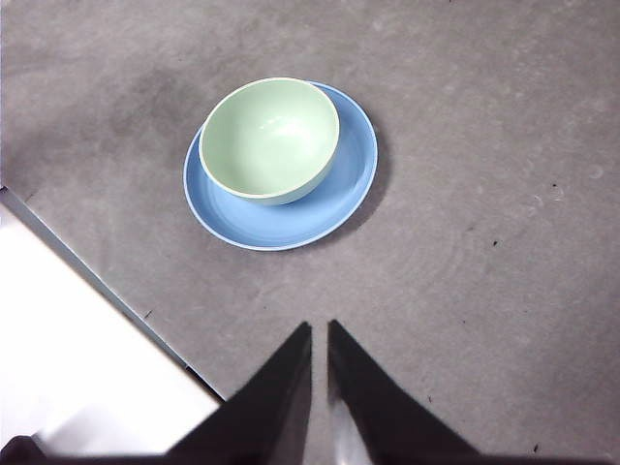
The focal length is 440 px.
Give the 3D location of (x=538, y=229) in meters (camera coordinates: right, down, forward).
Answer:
(0.197, -0.002, 0.393)

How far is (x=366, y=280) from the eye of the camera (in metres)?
0.399

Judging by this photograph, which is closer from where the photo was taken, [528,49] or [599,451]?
[599,451]

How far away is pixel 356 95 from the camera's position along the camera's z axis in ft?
1.601

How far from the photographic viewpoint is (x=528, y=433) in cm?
33.1

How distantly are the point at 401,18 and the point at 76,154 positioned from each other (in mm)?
418

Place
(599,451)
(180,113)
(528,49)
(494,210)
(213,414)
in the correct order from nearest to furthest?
(213,414), (599,451), (494,210), (528,49), (180,113)

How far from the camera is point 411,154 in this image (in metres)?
0.445

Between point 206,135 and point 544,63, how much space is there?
35.9cm

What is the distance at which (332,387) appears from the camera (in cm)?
10.8

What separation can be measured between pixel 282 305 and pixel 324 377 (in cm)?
7.4

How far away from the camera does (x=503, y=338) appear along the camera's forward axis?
0.361 metres

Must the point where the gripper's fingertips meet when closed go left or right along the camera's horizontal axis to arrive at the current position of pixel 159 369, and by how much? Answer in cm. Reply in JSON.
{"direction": "left", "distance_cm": 14.4}

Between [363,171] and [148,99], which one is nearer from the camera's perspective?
[363,171]

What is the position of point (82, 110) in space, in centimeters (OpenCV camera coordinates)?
(-29.2, -15.0, 54.7)

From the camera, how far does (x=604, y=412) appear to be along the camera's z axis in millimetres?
328

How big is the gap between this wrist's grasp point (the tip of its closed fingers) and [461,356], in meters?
0.274

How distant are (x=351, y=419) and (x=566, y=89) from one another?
0.473 m

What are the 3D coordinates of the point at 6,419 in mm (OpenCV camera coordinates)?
(-287, 175, 401)

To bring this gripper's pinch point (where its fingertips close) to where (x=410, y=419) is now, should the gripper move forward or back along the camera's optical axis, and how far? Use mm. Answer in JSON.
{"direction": "back", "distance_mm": 49}

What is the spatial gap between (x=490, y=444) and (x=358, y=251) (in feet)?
0.613

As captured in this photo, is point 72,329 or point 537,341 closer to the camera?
point 537,341

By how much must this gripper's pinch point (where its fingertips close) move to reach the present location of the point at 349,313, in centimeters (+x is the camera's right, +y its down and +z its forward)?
(2.7, 4.4, 26.6)

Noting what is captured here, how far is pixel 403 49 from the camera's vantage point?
502 millimetres

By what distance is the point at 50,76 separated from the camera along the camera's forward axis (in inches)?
22.94

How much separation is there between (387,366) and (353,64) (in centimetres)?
33.8

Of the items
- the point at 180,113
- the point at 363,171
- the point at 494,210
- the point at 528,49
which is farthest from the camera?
the point at 180,113
